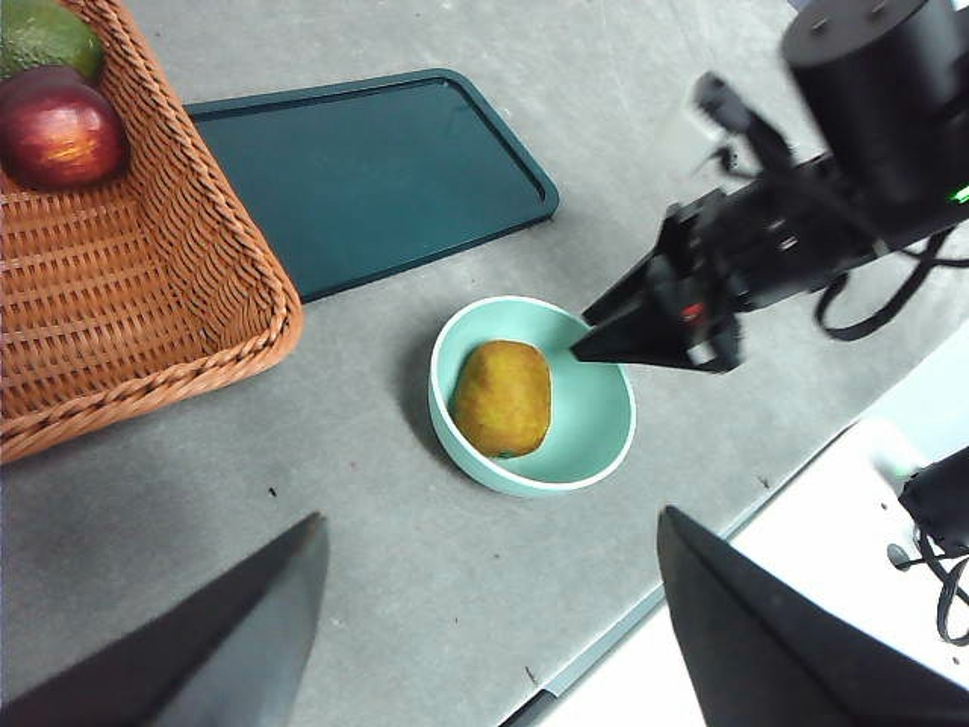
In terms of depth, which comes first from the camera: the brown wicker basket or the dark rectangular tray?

The brown wicker basket is closer.

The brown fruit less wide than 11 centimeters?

yes

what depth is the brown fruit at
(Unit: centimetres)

The camera is 37.3 centimeters from the brown fruit.

